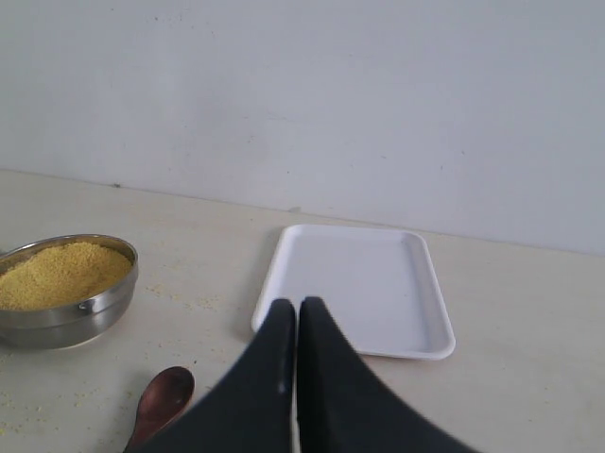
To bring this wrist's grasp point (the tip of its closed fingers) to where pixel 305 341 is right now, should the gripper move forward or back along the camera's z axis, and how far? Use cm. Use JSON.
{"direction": "back", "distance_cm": 2.2}

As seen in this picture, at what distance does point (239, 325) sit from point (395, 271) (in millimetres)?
212

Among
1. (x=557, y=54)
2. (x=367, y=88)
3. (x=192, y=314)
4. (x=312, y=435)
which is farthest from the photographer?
(x=367, y=88)

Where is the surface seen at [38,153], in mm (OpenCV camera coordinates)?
(-466, -97, 835)

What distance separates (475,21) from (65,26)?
0.59 metres

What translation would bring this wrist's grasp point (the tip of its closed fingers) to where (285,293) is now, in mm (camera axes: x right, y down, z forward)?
(-18, 66, 411)

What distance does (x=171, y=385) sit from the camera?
0.38 metres

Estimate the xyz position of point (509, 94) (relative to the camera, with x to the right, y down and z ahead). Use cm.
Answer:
(25.8, -14.0, 58.2)

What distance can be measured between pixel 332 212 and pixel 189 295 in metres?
0.28

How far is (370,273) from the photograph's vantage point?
0.57 meters

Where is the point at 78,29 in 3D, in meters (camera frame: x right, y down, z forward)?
(-0.333, -0.268, 0.707)

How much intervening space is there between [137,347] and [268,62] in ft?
1.34

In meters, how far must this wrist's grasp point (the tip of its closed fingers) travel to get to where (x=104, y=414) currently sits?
0.33

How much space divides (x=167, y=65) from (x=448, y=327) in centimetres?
52.8

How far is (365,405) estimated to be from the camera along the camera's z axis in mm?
73

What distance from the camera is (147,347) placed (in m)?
0.44

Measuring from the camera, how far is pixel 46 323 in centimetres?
39.0

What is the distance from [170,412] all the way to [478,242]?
47.2 centimetres

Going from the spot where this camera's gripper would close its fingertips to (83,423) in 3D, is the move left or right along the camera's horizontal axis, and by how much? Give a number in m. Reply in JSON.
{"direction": "left", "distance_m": 0.168}

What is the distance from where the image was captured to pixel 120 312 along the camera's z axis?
44.6cm

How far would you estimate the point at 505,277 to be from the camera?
0.57 meters

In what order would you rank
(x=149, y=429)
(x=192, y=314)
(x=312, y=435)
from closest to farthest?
(x=312, y=435) → (x=149, y=429) → (x=192, y=314)

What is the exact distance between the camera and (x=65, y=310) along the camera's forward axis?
0.39 meters

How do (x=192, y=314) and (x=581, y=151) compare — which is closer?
(x=192, y=314)

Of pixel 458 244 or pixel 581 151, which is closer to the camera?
pixel 581 151

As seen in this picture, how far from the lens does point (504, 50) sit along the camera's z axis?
56.3cm

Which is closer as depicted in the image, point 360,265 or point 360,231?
point 360,265
